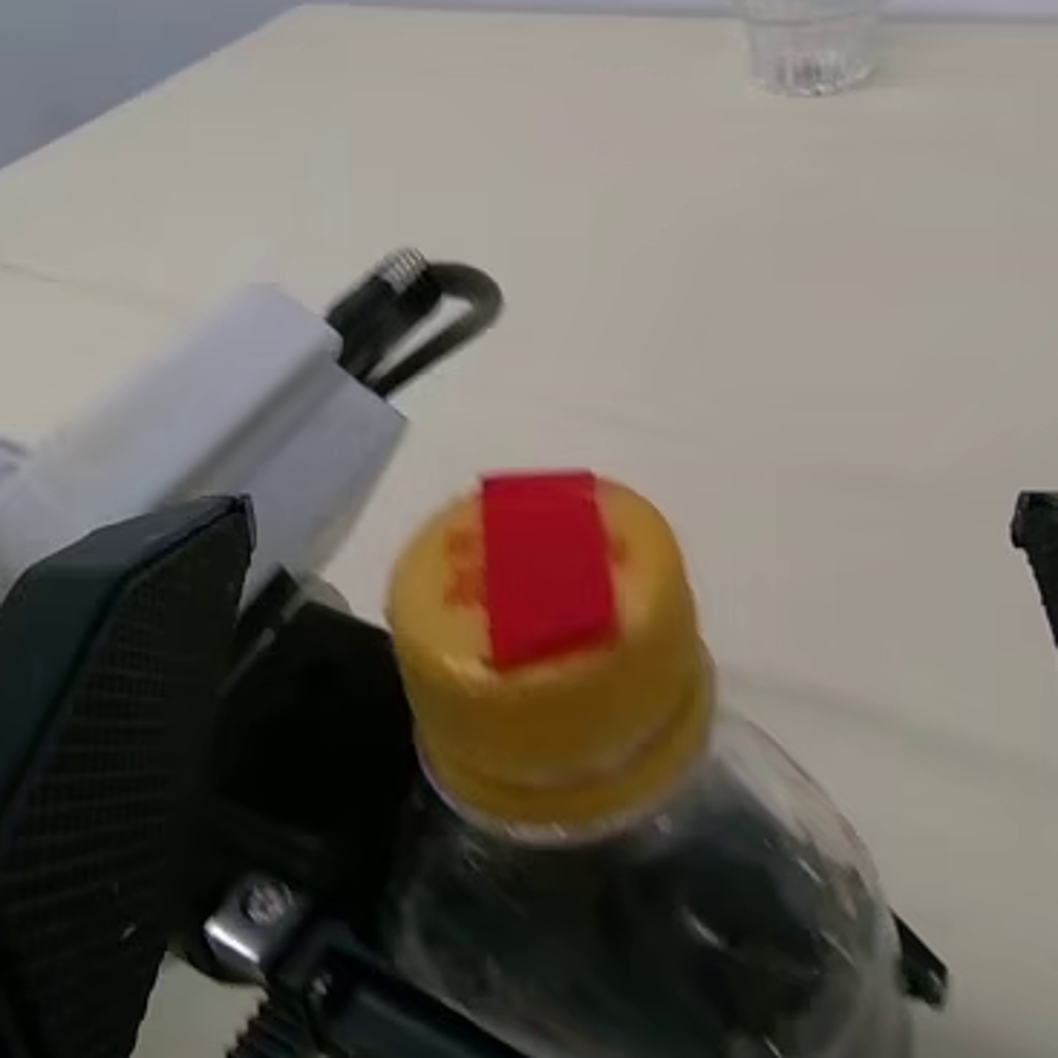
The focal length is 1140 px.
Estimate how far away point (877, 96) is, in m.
0.578
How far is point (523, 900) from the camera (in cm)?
12.1
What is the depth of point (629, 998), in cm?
12.1
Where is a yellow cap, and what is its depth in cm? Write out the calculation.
Pixel: (557, 733)
Opposite edges: (406, 691), (694, 619)
Size in pixels = √((694 − 406)² + (691 − 619)²) = 297 px
Real size ≈ 2.8 cm
Depth = focal length × real size ÷ size in pixels = 1140 × 2.8 ÷ 297 = 10.7 cm
